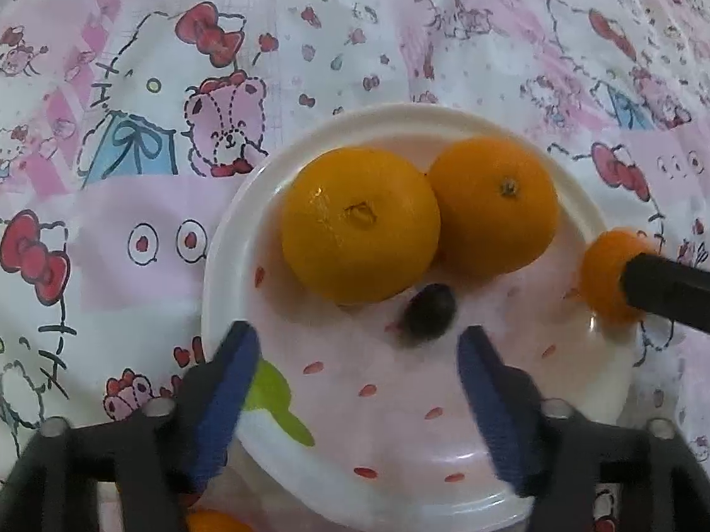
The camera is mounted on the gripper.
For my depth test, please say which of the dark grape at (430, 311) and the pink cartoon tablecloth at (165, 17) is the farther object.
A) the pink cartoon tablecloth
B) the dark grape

A

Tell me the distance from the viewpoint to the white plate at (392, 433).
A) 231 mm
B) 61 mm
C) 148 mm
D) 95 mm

C

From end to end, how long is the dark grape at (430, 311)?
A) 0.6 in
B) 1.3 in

B

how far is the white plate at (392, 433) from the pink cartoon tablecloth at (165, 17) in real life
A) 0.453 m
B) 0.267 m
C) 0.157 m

B

